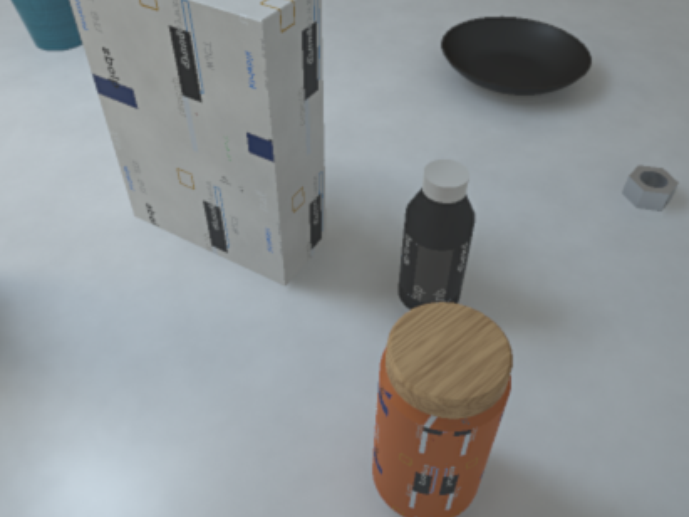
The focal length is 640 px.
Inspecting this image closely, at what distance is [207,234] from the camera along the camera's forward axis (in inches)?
20.43

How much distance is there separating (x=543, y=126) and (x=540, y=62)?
0.129 m

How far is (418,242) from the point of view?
44.0 cm

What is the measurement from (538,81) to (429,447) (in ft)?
1.760

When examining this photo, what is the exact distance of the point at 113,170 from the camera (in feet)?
1.997

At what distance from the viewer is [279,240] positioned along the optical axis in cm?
47.3

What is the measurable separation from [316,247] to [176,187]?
0.119 metres

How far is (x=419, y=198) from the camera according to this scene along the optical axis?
43.2cm

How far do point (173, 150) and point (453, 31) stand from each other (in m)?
0.422

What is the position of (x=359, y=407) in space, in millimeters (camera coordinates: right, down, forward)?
(11, 99, 432)

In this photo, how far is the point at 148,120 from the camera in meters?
0.465

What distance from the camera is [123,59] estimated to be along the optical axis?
43.7 cm

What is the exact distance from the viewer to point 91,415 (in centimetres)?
42.8

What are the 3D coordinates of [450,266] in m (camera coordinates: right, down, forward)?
(0.074, 0.005, 0.449)

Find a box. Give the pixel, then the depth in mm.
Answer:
(208,94), 413 mm

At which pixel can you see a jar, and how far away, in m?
(438, 408), 0.291 m
